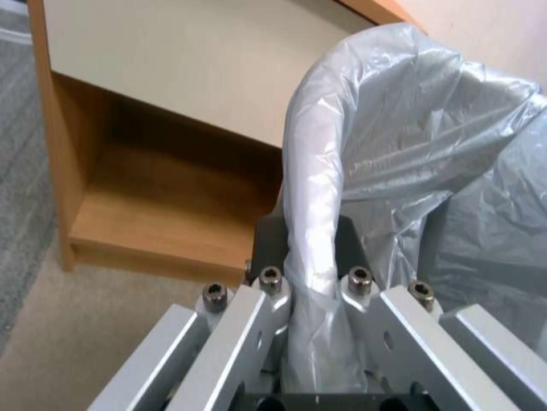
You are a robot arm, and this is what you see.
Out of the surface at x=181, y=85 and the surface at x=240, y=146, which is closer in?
surface at x=181, y=85
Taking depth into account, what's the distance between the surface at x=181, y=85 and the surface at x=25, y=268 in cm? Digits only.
35.3
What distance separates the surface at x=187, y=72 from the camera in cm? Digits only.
30.1
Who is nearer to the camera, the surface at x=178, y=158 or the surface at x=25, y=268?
surface at x=25, y=268
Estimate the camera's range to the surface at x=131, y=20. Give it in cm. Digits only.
26.7
